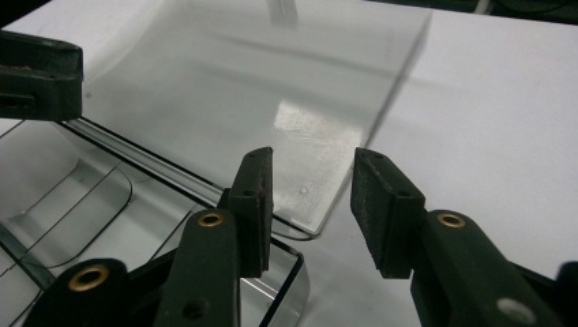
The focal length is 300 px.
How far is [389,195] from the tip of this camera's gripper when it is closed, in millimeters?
43

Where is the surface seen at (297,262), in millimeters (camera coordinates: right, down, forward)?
(3, 32, 94)

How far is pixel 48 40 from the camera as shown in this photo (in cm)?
17.0

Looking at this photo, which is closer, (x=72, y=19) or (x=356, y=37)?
(x=356, y=37)

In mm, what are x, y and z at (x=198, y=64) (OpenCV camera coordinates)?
(-78, -85, 256)

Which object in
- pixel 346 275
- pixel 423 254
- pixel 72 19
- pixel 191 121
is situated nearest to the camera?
pixel 423 254

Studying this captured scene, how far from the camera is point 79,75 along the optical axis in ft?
0.540

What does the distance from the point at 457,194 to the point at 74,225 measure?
212mm

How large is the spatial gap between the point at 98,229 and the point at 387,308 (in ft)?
0.515

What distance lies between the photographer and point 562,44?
0.200m

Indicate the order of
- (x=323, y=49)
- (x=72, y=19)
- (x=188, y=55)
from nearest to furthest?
(x=323, y=49)
(x=188, y=55)
(x=72, y=19)

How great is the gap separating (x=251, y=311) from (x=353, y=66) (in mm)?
177

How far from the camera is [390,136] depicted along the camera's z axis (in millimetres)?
176

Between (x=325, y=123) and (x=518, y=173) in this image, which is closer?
(x=518, y=173)

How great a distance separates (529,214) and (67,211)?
0.250 meters

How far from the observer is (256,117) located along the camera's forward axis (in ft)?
0.669

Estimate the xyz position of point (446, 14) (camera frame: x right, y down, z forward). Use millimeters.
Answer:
(130, -122, 241)

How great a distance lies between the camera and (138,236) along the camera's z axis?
0.526ft

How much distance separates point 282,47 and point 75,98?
158 millimetres

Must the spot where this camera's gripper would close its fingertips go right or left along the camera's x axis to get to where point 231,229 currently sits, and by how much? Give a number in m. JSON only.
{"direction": "left", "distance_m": 0.022}

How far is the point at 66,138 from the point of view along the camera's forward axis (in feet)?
0.731

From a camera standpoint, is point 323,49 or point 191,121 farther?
point 323,49

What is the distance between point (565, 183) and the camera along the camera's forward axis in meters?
0.143

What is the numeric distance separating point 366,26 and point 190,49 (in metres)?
0.158

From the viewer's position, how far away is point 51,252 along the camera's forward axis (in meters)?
0.162

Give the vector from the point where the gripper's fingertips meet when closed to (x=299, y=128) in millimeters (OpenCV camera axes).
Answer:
(-2, -29, 79)

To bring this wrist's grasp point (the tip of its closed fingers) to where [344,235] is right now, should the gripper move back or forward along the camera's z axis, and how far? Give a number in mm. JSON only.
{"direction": "forward", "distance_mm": 32}
